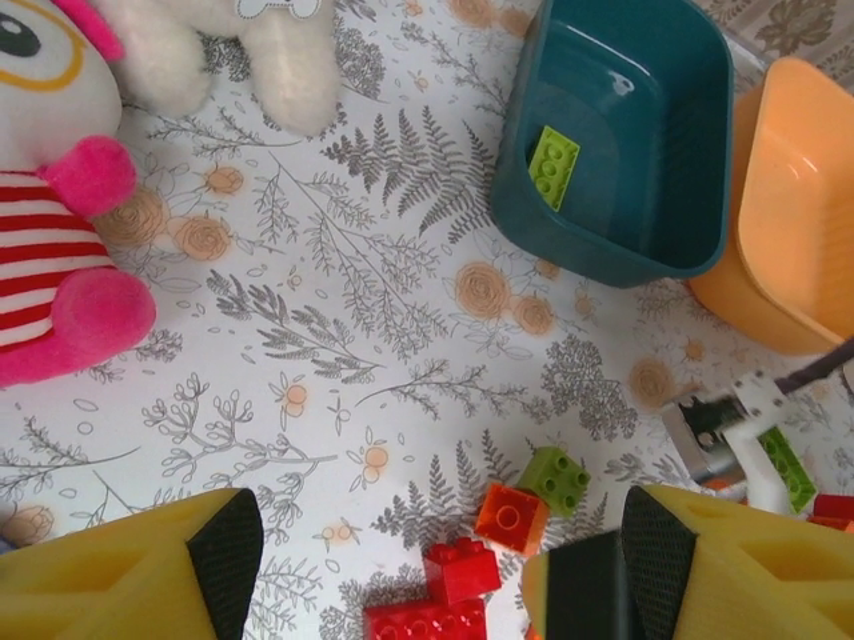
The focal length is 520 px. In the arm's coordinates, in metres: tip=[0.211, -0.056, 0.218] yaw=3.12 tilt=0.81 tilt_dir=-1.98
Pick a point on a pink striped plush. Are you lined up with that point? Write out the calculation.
Pink striped plush: at (54, 240)
Spot straight below the gripper: (297, 486)
Gap right in the picture ≈ -0.114 m
Gap up in the picture ≈ 0.102 m
Picture right, in the arm's axes = (cos(yaw), sin(yaw)) = (cos(3.12), sin(3.12)) = (-1.000, 0.022)
Picture up, in the arm's axes = (-sin(yaw), cos(yaw)) = (-0.022, -1.000)
Move = gap right × picture right + gap up × picture up = -0.114 × (-1.000, 0.022) + 0.102 × (-0.022, -1.000) = (0.112, -0.105) m
New position = tip + move = (0.211, -0.056) + (0.112, -0.105) = (0.323, -0.161) m
Length of the move = √(0.112² + (-0.105)²) = 0.154 m
Lined up (within 0.02 m)? 0.154 ≥ 0.02, so no
